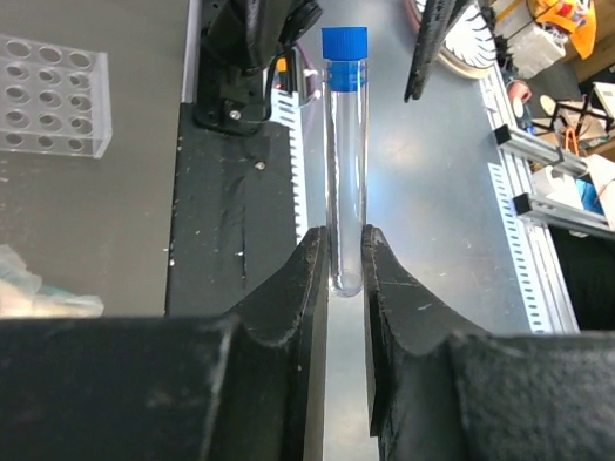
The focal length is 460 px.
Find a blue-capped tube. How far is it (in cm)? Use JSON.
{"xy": [345, 43], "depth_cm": 11.9}
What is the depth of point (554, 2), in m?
2.861
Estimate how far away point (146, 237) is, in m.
0.351
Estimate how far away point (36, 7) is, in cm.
37.3
